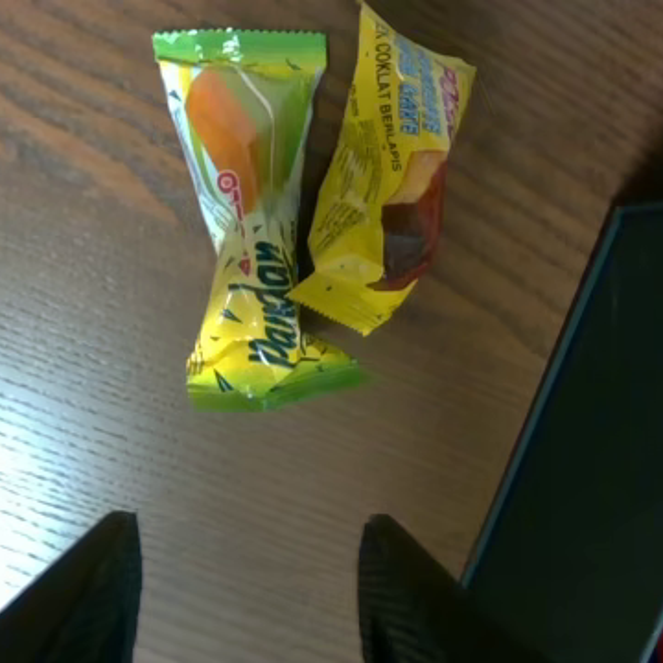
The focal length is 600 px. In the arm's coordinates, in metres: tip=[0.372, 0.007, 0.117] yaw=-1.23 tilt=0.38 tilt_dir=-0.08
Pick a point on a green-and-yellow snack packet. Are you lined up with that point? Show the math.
Green-and-yellow snack packet: at (238, 74)
Going straight down, the gripper lands at: (193, 408)
Error right in the picture ~ 0.015 m
Error up in the picture ~ 0.105 m
Picture right, in the arm's axes = (cos(yaw), sin(yaw)) = (cos(-1.23), sin(-1.23)) = (0.334, -0.942)
Picture up, in the arm's axes = (-sin(yaw), cos(yaw)) = (0.942, 0.334)
Move = error right * picture right + error up * picture up = 0.015 * (0.334, -0.942) + 0.105 * (0.942, 0.334) = (0.104, 0.021) m
New position = tip + move = (0.372, 0.007) + (0.104, 0.021) = (0.476, 0.028) m
Distance to move = sqrt(0.104**2 + 0.021**2) = 0.106 m
Lined up (within 0.02 m)? 0.106 >= 0.02, so no
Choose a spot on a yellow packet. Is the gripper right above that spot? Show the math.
Yellow packet: at (378, 212)
Going straight down, the gripper lands at: (193, 408)
Error right in the picture ~ 0.059 m
Error up in the picture ~ 0.062 m
Picture right, in the arm's axes = (cos(yaw), sin(yaw)) = (cos(-1.23), sin(-1.23)) = (0.334, -0.942)
Picture up, in the arm's axes = (-sin(yaw), cos(yaw)) = (0.942, 0.334)
Move = error right * picture right + error up * picture up = 0.059 * (0.334, -0.942) + 0.062 * (0.942, 0.334) = (0.078, -0.035) m
New position = tip + move = (0.372, 0.007) + (0.078, -0.035) = (0.450, -0.028) m
Distance to move = sqrt(0.078**2 + (-0.035)**2) = 0.085 m
Lined up (within 0.02 m)? 0.085 >= 0.02, so no
